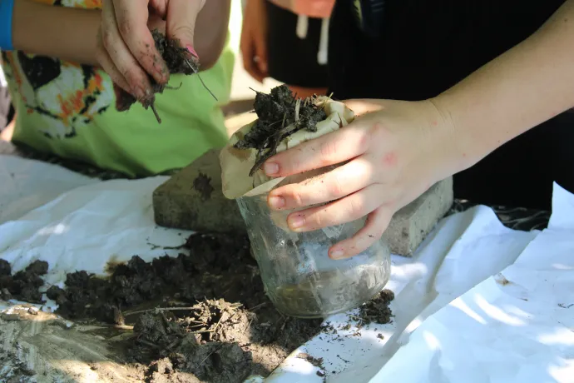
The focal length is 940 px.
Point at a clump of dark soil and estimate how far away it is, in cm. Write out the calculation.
Location: (174, 67)
Opposite edges: (124, 111), (185, 47)
Apparent span = √((185 − 124)² + (111 − 47)²) = 88 px
Physical span ≈ 7.9 cm
Depth = focal length × physical span ÷ apparent span = 940 × 7.9 ÷ 88 = 84.4 cm
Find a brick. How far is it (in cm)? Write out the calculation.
Location: (228, 215)
Opposite edges: (153, 195), (440, 217)
Apparent span = √((440 − 153)² + (217 − 195)²) = 288 px
Physical span ≈ 30.6 cm
Depth = focal length × physical span ÷ apparent span = 940 × 30.6 ÷ 288 = 99.9 cm
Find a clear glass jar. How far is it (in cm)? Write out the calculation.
Location: (310, 264)
Opposite edges: (239, 207), (375, 294)
Apparent span = √((375 − 239)² + (294 − 207)²) = 161 px
Physical span ≈ 14.2 cm
Depth = focal length × physical span ÷ apparent span = 940 × 14.2 ÷ 161 = 82.9 cm
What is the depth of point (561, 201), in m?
0.952
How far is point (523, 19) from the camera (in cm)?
96.9
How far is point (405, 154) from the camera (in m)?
0.781
